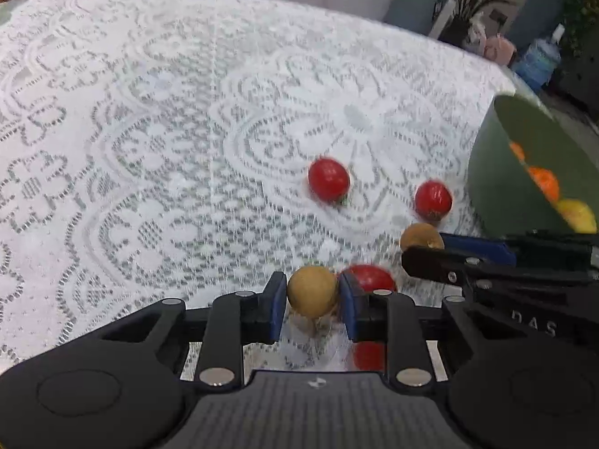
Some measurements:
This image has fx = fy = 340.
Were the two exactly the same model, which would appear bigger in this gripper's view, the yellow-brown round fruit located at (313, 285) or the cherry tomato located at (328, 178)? the yellow-brown round fruit
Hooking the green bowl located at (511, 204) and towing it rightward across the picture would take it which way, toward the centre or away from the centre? away from the centre
